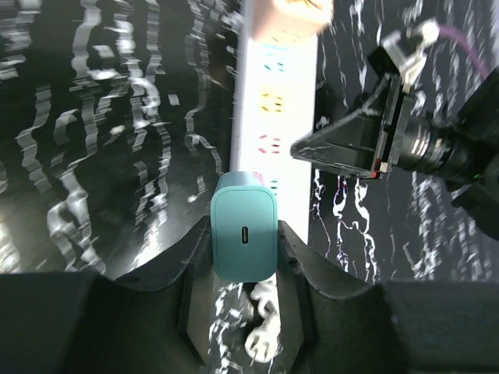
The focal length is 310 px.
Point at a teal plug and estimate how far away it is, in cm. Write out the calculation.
Position in the image: (243, 208)
Endpoints: (211, 226), (277, 226)
Size in the image = 277 − 211 = 66 px
Physical size ≈ 2.8 cm
Depth = focal length × physical size / size in the image = 310 × 2.8 / 66 = 13.2 cm
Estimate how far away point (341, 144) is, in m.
0.303
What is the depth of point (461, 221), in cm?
52.0
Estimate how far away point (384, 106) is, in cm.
29.5
